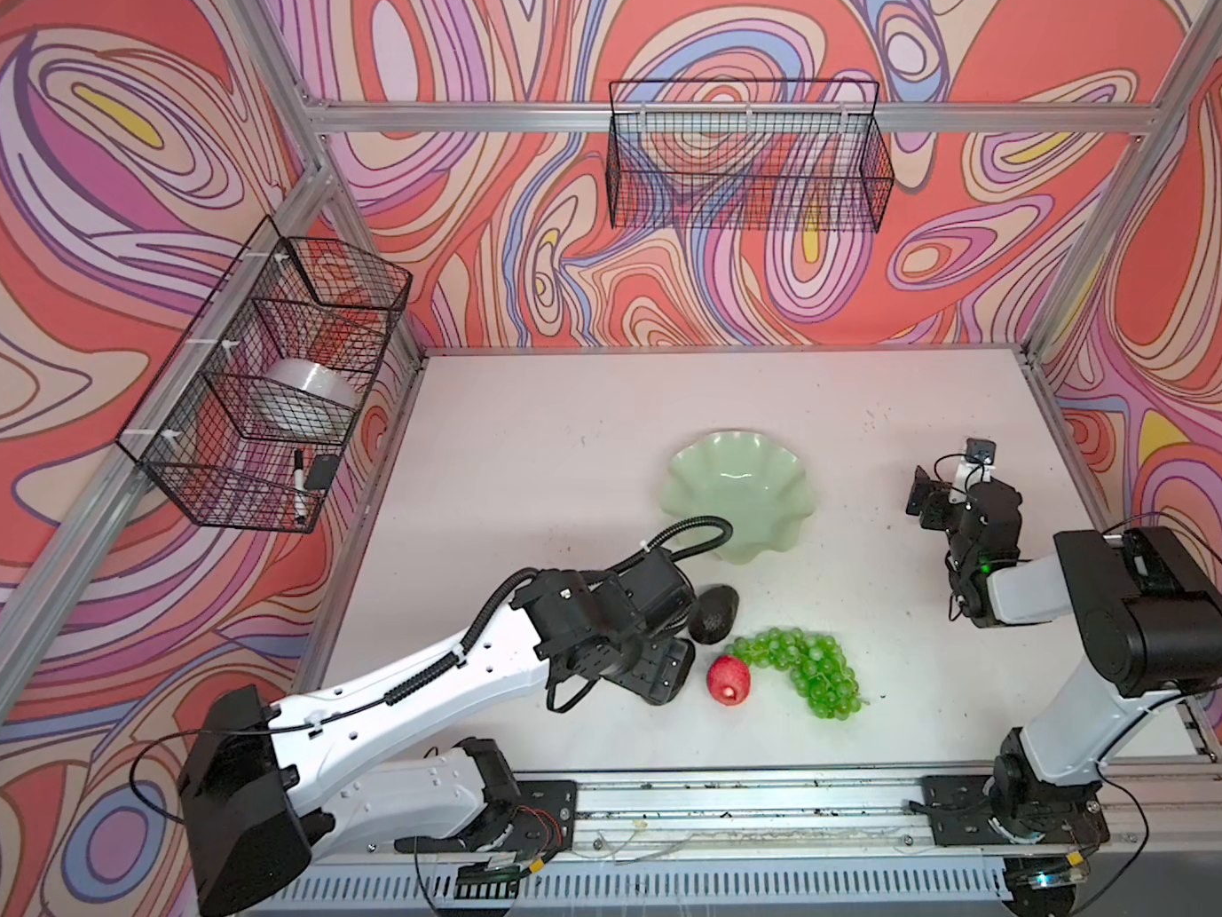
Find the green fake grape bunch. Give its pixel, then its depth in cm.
(818, 669), 82.0 cm
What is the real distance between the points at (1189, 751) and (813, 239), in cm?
88.2
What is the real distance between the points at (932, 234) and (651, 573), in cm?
80.8
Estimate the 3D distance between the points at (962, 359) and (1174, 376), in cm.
39.3
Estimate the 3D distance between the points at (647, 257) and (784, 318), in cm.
28.9
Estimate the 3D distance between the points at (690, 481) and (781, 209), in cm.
46.8
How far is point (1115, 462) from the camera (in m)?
1.054
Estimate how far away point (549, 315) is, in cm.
121.3
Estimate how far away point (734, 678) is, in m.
0.801
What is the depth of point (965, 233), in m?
1.102
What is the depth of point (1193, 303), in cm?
88.5
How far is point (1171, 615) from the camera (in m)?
0.496
